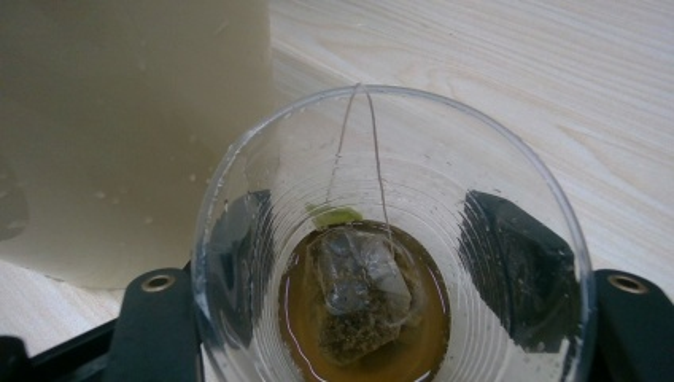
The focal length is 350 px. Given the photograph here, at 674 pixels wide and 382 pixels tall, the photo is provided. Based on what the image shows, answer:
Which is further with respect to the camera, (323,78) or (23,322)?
(323,78)

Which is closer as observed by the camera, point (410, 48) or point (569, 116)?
point (569, 116)

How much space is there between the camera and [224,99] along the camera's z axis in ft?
0.443

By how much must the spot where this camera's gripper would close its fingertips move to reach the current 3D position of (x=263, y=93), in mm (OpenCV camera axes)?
(-42, -51, 45)

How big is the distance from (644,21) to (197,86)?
31.6 centimetres

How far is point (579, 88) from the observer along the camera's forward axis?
0.215 meters

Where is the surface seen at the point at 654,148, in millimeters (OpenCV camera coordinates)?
(177, -23, 191)

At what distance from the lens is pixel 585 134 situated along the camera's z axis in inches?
7.70

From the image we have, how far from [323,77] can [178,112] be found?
0.115 metres

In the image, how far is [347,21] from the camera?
0.246m

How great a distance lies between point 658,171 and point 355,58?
0.598ft

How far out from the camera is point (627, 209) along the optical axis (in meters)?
0.171

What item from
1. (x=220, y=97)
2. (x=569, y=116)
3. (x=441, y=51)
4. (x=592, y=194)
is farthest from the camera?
(x=441, y=51)

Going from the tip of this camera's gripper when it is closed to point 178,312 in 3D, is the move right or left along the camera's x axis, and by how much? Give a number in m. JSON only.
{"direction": "left", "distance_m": 0.036}

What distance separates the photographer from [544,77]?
22.0 centimetres

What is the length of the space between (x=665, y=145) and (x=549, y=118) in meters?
0.063

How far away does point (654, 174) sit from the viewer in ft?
0.598

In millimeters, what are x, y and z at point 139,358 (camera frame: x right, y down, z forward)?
(-29, 25, 51)

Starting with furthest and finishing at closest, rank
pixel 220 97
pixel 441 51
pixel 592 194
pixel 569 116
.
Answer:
pixel 441 51 → pixel 569 116 → pixel 592 194 → pixel 220 97

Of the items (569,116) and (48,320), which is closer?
(48,320)

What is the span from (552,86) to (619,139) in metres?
0.048

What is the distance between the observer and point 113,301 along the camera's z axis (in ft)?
0.480

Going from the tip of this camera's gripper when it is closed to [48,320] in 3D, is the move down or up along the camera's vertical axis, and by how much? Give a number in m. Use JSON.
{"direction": "down", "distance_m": 0.047}

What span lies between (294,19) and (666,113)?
0.796ft

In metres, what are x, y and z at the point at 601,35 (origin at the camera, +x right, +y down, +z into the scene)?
(0.187, -0.109, 0.242)

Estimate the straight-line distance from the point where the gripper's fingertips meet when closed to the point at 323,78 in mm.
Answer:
129

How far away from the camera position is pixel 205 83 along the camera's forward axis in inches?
4.84
